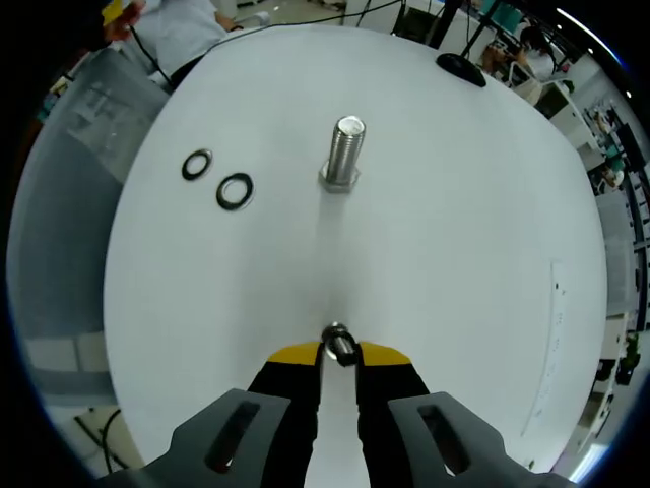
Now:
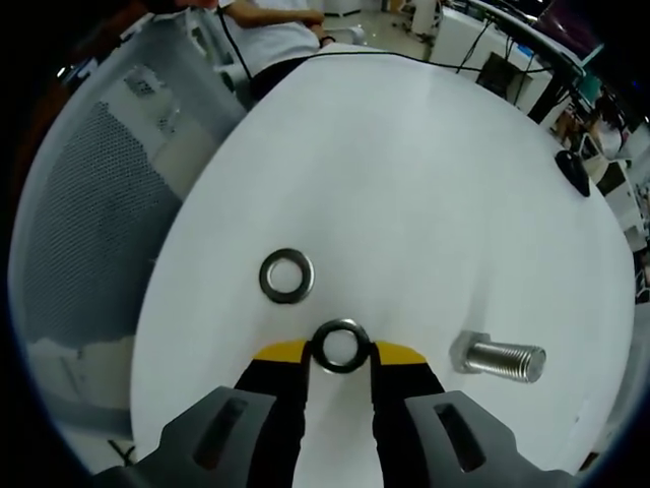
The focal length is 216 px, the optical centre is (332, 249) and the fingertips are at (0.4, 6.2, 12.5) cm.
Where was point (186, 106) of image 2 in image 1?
[125, 108]
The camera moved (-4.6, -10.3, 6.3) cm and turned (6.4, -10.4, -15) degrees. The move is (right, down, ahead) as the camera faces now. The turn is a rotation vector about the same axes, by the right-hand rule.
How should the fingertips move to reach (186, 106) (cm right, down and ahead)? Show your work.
Same point in image 1: (125, 108)
Lens distortion: too large to triangulate
Estimated depth ~ 13.8 cm
Right of the camera ~ -14.1 cm
Down from the camera ~ -13.9 cm
From the fingertips = (right, down, depth) - fingertips = (-14.1, -13.9, 13.8) - (0.4, 6.2, 12.5) = (-14.5, -20.1, 1.3) cm
If I closed now, would that point be between the fingertips? no
